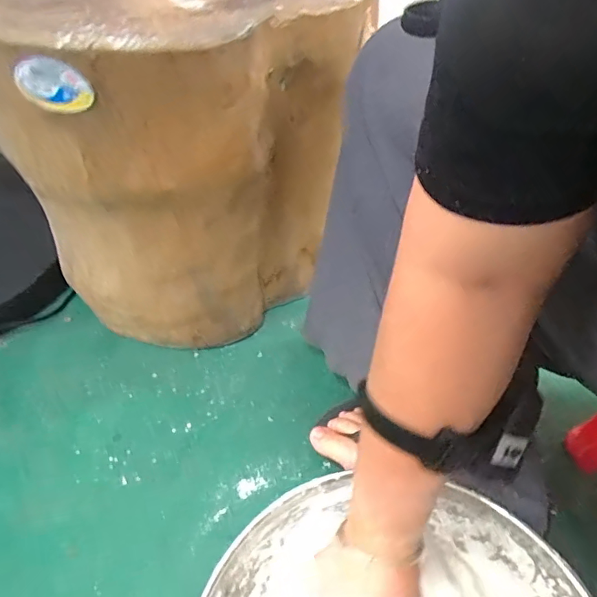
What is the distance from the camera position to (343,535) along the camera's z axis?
1.234 feet

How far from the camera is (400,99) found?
36.0 centimetres

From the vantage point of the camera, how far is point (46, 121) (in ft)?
1.343

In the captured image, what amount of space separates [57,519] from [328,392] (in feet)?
1.030

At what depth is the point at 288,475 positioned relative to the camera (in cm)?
52.9

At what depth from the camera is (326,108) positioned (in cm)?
52.2

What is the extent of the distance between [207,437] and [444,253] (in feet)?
1.306

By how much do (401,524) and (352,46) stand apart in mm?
424

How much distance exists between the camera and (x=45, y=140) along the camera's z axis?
1.410 feet

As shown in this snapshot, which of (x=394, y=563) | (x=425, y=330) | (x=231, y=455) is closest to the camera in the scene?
(x=425, y=330)

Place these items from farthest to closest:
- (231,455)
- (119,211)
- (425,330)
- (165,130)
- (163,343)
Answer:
(163,343)
(231,455)
(119,211)
(165,130)
(425,330)

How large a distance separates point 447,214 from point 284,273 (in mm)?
421

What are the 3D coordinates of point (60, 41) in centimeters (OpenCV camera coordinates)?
(-17.8, -19.2, 37.2)

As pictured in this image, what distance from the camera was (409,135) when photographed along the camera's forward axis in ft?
1.183

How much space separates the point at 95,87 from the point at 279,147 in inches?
7.79

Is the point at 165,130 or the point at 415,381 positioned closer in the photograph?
the point at 415,381

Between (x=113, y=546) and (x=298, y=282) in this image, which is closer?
(x=113, y=546)

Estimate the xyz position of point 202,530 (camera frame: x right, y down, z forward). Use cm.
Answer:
(-9.5, 22.8, 48.7)

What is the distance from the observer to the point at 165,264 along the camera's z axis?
53.5 cm

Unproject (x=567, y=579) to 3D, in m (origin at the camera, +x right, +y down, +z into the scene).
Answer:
(0.211, 0.220, 0.388)

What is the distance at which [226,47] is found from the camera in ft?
1.269

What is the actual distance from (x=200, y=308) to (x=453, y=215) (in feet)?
1.316

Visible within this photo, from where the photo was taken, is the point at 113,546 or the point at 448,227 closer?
the point at 448,227
